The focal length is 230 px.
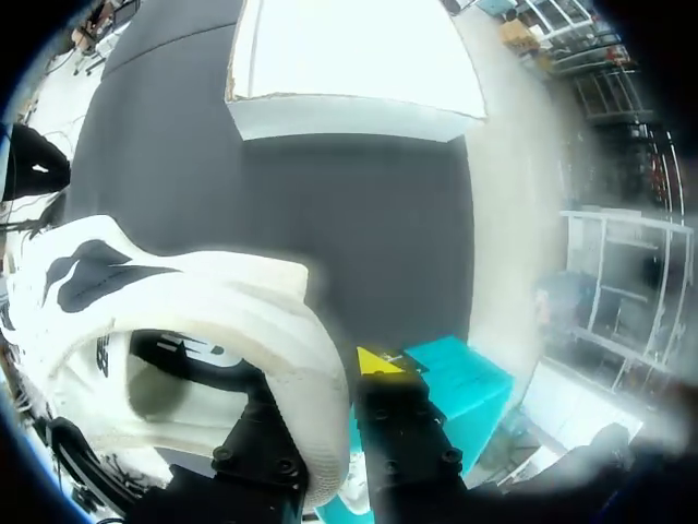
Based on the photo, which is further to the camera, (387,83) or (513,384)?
(513,384)

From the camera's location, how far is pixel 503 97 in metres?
0.229

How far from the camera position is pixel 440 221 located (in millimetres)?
315

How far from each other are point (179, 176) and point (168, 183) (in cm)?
1.9

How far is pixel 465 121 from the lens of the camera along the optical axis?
0.210m

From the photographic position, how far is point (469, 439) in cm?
20.9

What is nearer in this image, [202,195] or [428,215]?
[202,195]

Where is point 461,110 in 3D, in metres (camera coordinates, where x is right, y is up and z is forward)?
(0.136, 0.173, 0.193)

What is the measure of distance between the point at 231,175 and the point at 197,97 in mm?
142

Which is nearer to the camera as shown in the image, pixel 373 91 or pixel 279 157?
pixel 373 91

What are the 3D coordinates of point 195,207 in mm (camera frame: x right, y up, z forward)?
(-182, 68, 238)

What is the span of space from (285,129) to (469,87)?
0.795 feet

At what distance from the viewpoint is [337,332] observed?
30.5 centimetres

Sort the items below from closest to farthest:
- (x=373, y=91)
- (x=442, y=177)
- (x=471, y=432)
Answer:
(x=373, y=91), (x=471, y=432), (x=442, y=177)

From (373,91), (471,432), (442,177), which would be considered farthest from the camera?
(442,177)

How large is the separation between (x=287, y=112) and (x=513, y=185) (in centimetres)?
32.4

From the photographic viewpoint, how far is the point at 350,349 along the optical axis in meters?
0.314

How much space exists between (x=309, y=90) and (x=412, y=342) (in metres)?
0.357

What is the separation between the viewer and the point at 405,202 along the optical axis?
0.978ft

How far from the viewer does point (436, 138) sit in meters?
0.281

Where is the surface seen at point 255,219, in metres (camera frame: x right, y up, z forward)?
(-0.104, 0.052, 0.259)

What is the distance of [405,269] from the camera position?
1.028 feet

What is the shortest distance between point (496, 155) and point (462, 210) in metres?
0.111
